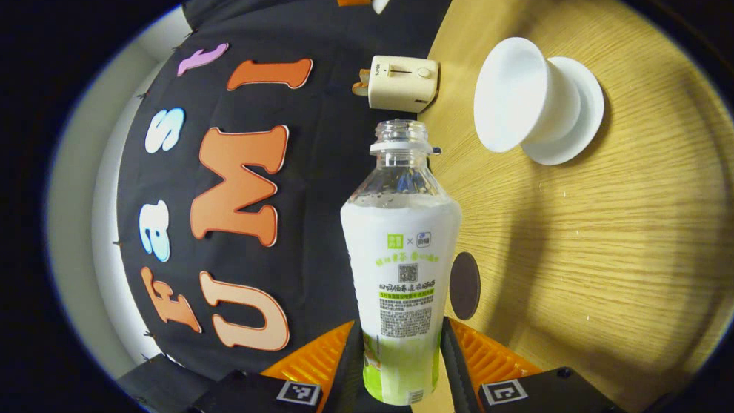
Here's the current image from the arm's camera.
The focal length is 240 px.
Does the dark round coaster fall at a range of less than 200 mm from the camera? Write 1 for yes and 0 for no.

0

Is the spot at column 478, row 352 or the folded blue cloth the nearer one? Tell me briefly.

There isn't a folded blue cloth in this view.

